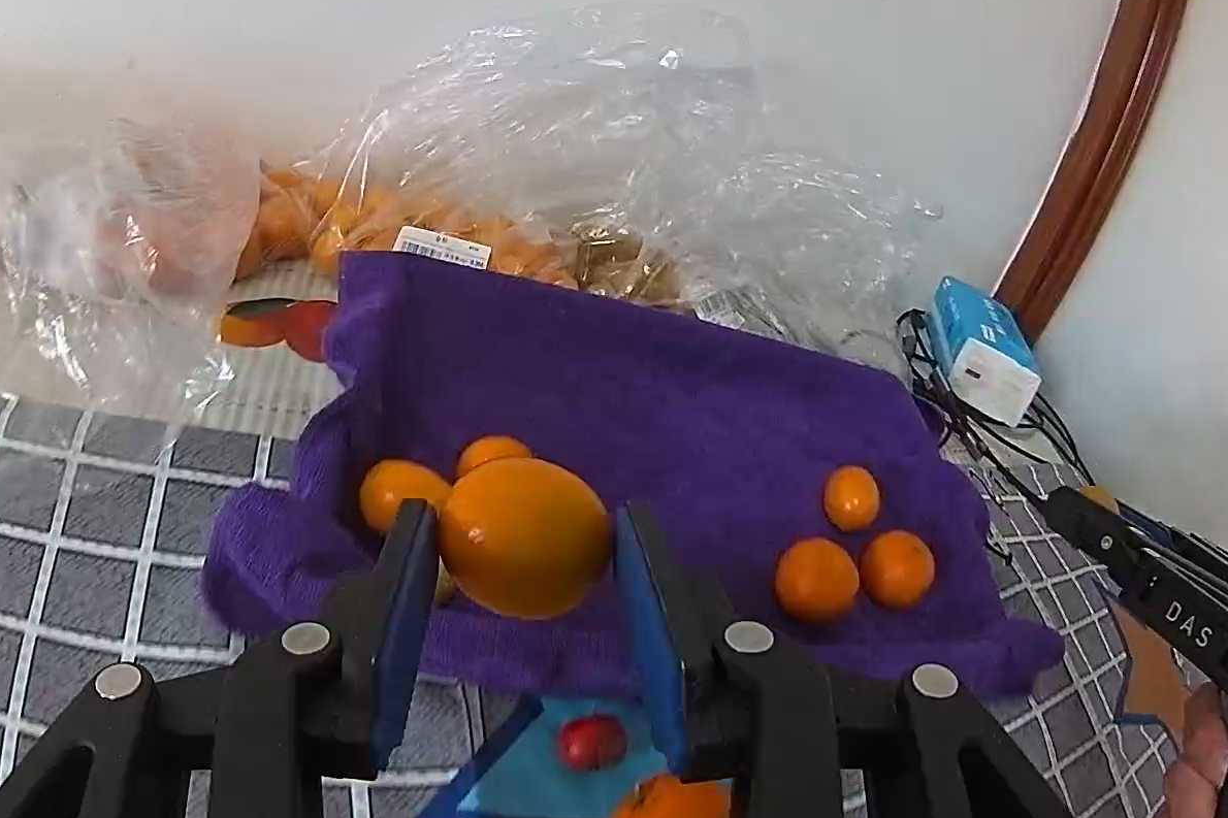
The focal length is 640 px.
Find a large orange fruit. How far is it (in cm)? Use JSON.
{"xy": [520, 531], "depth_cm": 10.8}
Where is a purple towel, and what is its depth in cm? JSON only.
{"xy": [726, 429], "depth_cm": 34.3}
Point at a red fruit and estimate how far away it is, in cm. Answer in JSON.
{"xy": [588, 741], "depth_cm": 18.2}
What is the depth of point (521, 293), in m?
0.34
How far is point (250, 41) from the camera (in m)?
0.36
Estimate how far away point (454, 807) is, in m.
0.17
